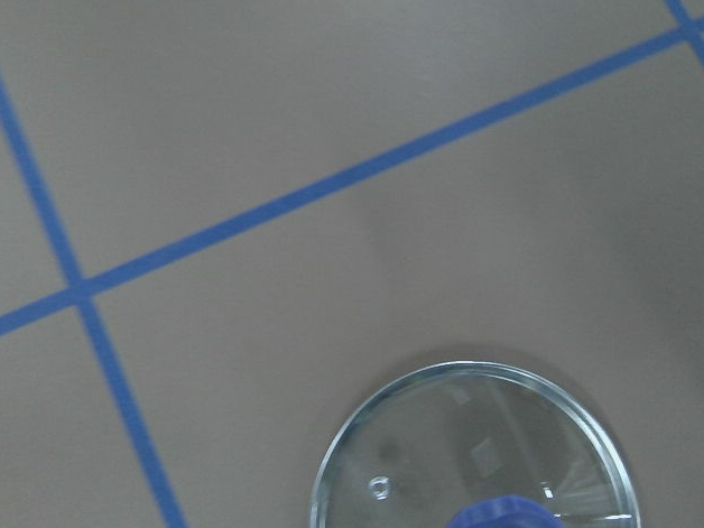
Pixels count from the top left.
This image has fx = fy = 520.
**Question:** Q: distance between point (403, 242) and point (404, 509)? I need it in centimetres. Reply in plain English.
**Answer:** The Euclidean distance from point (403, 242) to point (404, 509) measures 14.4 cm.

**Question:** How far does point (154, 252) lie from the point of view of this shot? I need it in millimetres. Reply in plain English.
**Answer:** From the lens, point (154, 252) is about 292 mm away.

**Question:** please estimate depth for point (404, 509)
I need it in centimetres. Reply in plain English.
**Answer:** The distance between the lens and point (404, 509) is 27.5 cm.

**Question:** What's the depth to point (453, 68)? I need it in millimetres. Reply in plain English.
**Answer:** Point (453, 68) appears at a camera distance of 316 mm.

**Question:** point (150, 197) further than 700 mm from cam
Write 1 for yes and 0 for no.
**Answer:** 0

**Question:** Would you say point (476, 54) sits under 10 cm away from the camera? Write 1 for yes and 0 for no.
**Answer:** 0

